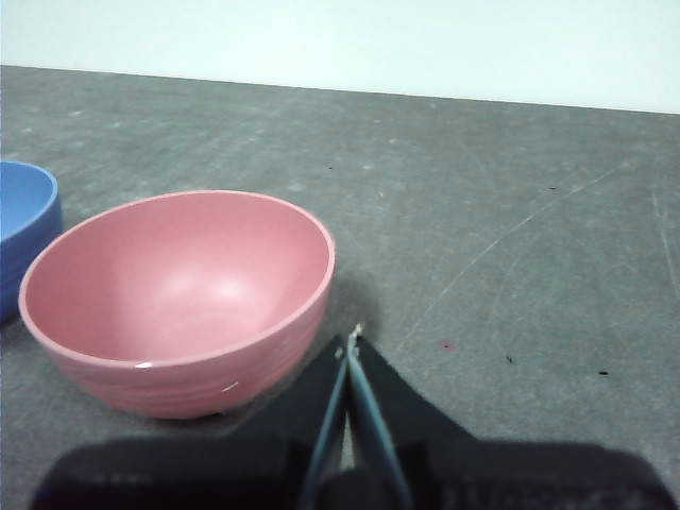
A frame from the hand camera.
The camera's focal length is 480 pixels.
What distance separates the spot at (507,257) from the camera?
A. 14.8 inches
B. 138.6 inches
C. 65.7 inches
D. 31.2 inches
A
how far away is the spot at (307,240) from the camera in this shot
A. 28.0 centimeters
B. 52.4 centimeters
A
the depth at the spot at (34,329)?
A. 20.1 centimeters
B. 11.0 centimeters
A
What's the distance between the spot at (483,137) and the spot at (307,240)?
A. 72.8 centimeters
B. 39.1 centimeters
B
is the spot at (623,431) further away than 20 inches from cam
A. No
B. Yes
A
